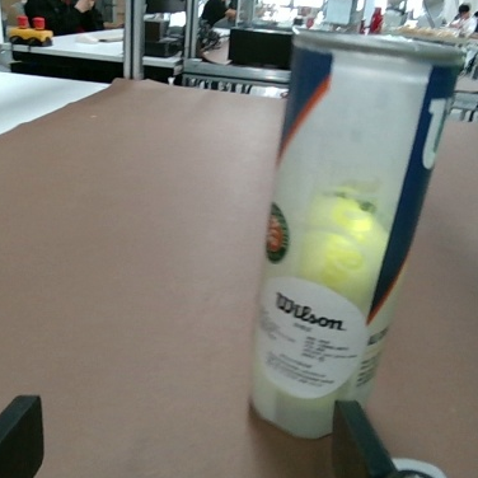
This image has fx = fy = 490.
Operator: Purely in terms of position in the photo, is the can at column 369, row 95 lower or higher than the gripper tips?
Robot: higher
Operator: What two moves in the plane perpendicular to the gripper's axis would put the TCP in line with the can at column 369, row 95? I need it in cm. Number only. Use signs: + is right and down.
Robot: 6.9, -11.6
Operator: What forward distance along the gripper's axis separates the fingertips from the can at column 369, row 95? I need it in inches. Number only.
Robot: 1.5
